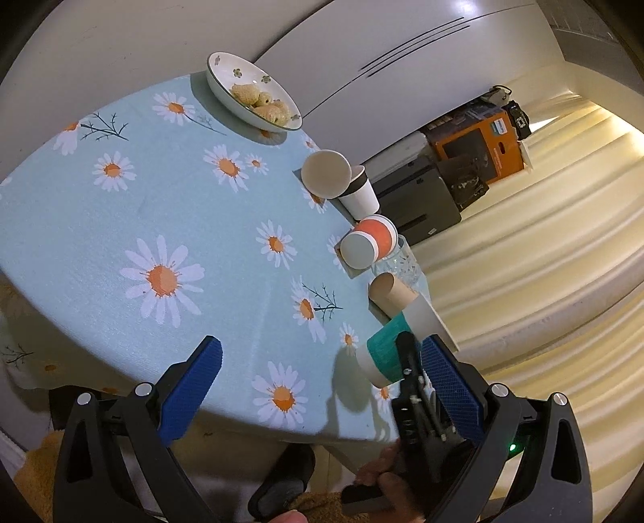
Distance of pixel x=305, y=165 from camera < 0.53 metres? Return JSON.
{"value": true}
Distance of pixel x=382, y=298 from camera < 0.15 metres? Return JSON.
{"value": false}
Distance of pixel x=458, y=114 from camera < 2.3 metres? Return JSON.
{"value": true}
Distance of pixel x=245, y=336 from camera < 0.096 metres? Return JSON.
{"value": false}
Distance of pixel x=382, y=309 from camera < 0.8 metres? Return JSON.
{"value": true}
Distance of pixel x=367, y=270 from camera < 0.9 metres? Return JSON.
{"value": true}
